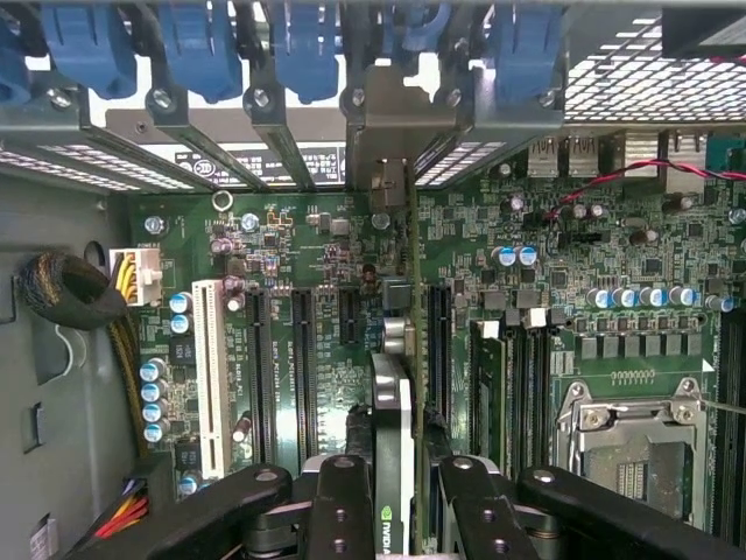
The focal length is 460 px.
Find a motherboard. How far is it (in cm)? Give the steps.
Position in the image: (571, 329)
Opposite edges: (141, 331), (719, 354)
Size in pixels = √((719 - 141)² + (354 - 331)²) = 578 px
True size ≈ 27.3 cm
Distance = focal length · true size / size in pixels = 460 · 27.3 / 578 = 21.7 cm
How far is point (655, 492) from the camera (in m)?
0.223
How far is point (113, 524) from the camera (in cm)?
17.0
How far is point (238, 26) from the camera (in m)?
0.087
